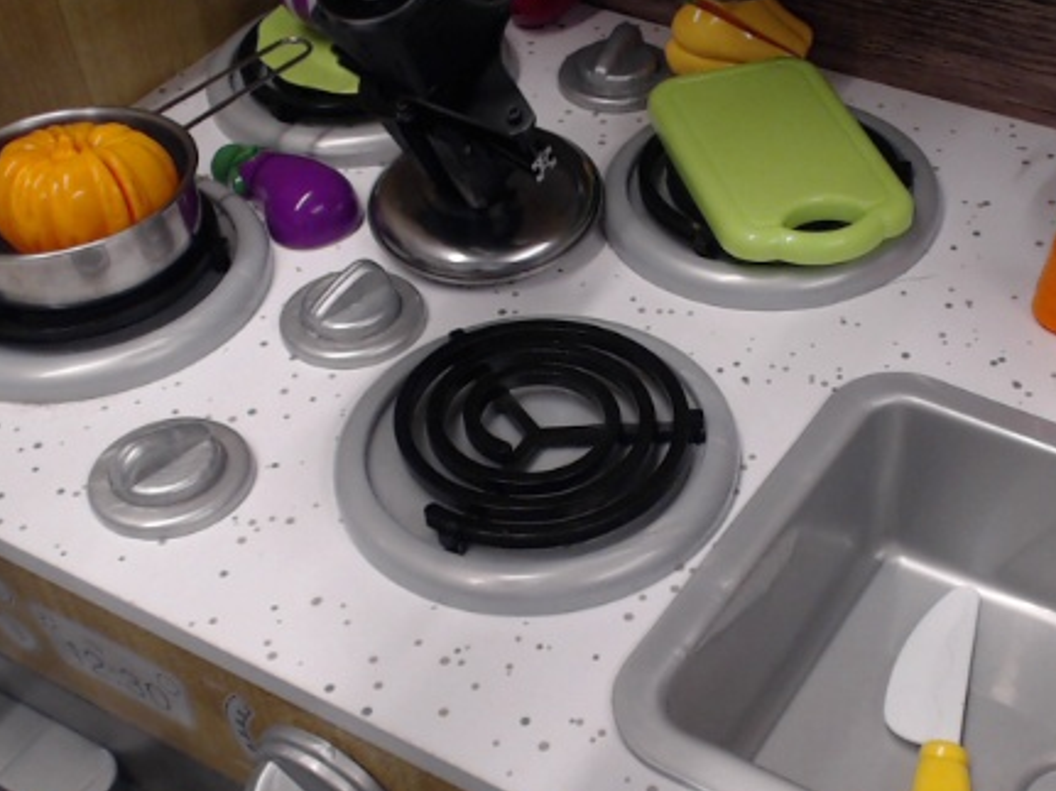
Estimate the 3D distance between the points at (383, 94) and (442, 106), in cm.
3.9
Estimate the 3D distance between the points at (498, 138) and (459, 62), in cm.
2.8
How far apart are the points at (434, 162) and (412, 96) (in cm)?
5.7
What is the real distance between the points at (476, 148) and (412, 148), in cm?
4.4
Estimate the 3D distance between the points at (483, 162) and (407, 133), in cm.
3.9
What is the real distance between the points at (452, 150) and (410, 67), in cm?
3.5
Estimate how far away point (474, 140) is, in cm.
51.1
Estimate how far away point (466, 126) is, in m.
0.511
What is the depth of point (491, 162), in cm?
52.5
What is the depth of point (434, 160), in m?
0.560
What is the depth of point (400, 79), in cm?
49.9
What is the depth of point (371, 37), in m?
0.486
